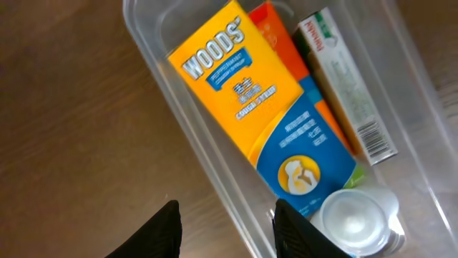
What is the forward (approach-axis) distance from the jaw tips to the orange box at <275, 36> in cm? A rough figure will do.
Around 12 centimeters forward.
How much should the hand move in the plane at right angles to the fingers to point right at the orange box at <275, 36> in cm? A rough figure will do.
4 centimeters right and 6 centimeters up.
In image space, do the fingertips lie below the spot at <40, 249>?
No.
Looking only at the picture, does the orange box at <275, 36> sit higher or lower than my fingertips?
The orange box at <275, 36> is higher in the picture.
